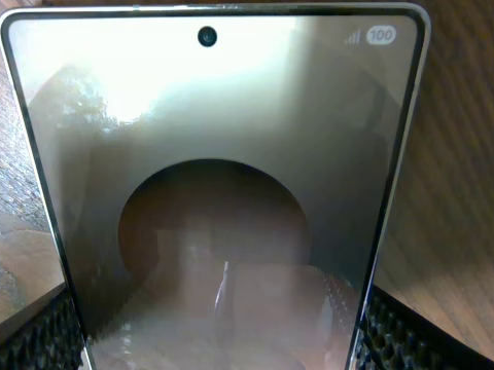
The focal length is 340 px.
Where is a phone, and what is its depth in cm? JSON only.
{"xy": [215, 114], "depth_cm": 6.9}
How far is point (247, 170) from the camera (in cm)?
7.4
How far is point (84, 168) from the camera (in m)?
0.075
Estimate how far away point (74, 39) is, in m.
0.064
